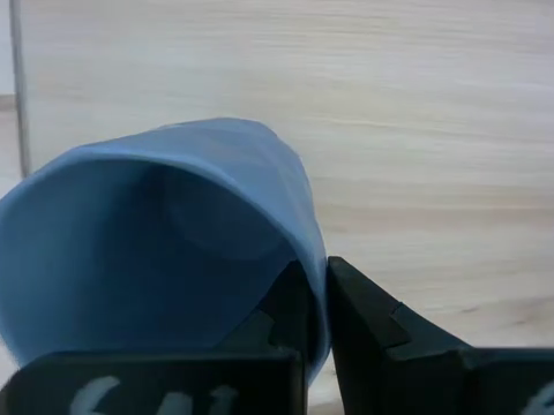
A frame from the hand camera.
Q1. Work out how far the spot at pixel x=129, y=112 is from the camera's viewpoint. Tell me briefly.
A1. 7.1 in from the camera.

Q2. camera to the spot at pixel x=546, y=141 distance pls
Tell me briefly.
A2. The camera is 9.5 in from the spot at pixel x=546, y=141.

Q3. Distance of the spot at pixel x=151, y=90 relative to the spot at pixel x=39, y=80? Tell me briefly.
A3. Roughly 1.9 in.

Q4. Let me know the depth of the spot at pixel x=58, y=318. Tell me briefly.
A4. That's 4.3 in.

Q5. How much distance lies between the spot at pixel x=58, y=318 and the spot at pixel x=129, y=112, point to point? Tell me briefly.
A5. Around 4.2 in, point to point.

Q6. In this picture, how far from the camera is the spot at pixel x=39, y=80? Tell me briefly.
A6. Looks like 6.7 in.

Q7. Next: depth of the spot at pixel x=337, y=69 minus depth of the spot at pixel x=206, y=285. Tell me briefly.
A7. 2.0 in more distance.

